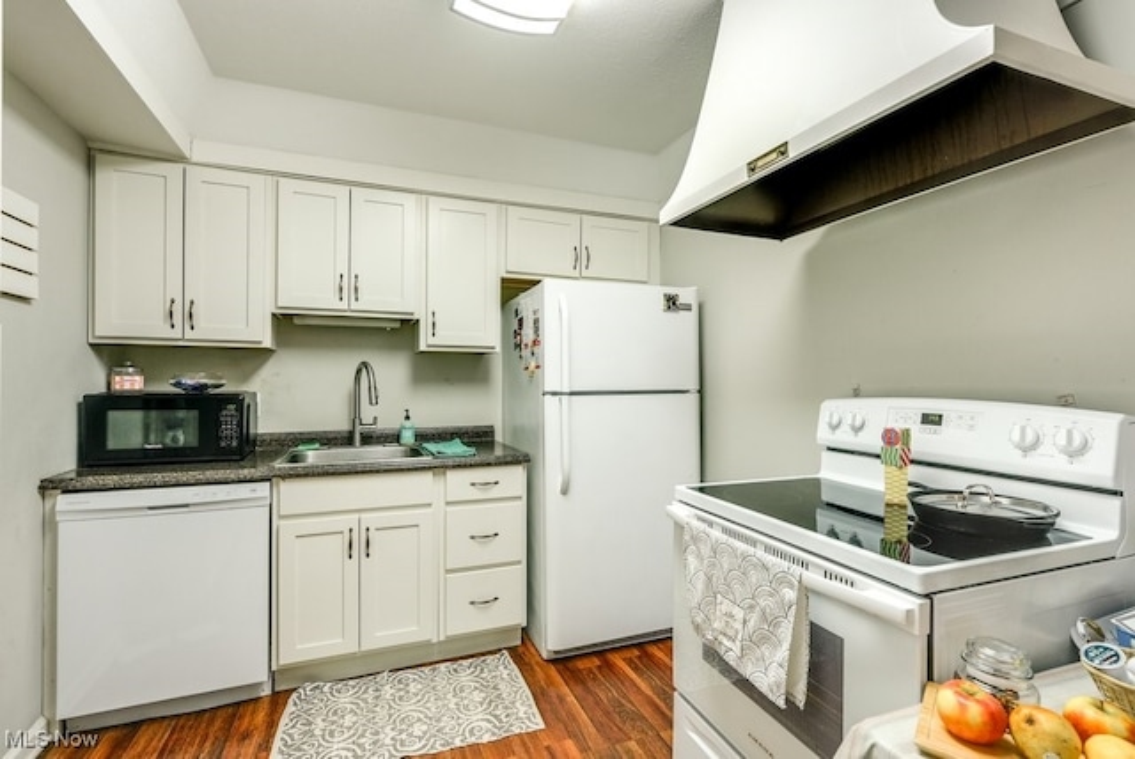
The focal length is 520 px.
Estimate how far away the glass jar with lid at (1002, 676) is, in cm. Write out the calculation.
Endpoints: (961, 651), (1040, 699)
Real span ≈ 13.7 cm
Span in the image = √((1040 - 961)² + (699 - 651)²) = 92 px
Distance = focal length · real span / span in the image = 520 · 13.7 / 92 = 77.4 cm
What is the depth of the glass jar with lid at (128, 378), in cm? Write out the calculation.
Endpoints: (107, 377), (144, 377)
Real span ≈ 15.6 cm
Span in the image = 144 - 107 = 37 px
Distance = focal length · real span / span in the image = 520 · 15.6 / 37 = 219.2 cm
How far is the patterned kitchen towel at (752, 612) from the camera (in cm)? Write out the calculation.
Endpoints: (684, 516), (804, 707)
Real span ≈ 47.0 cm
Span in the image = √((804 - 684)² + (707 - 516)²) = 226 px
Distance = focal length · real span / span in the image = 520 · 47.0 / 226 = 108.1 cm
